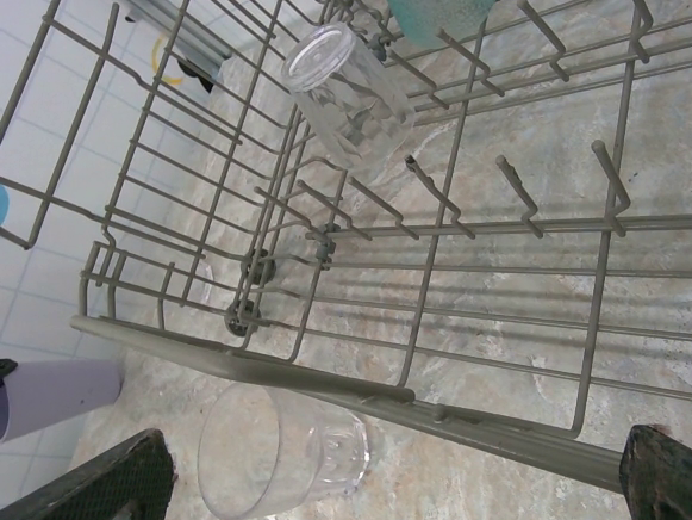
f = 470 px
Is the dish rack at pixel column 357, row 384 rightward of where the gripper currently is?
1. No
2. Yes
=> 1.
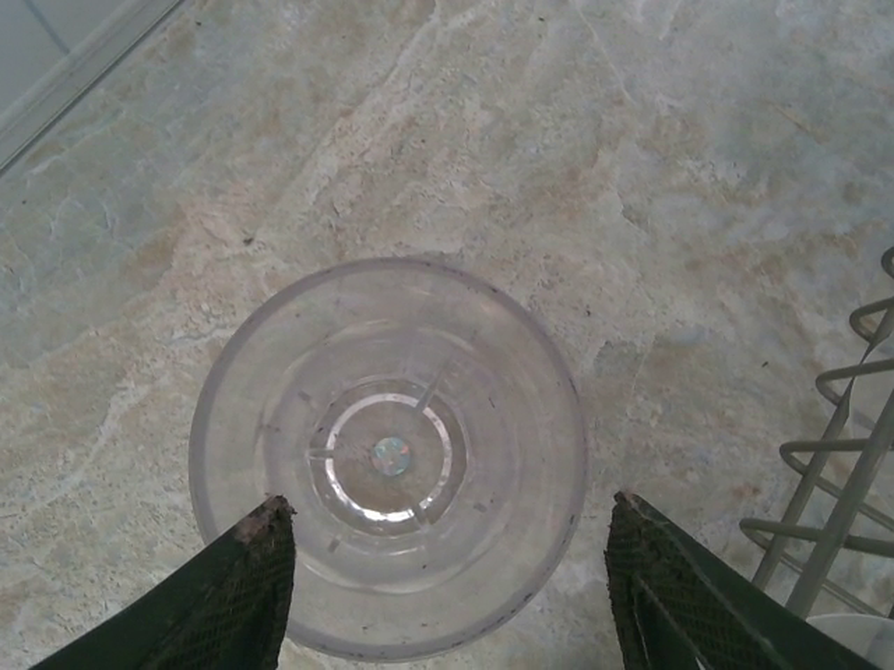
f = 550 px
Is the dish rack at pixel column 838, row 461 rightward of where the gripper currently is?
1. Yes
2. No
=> 1.
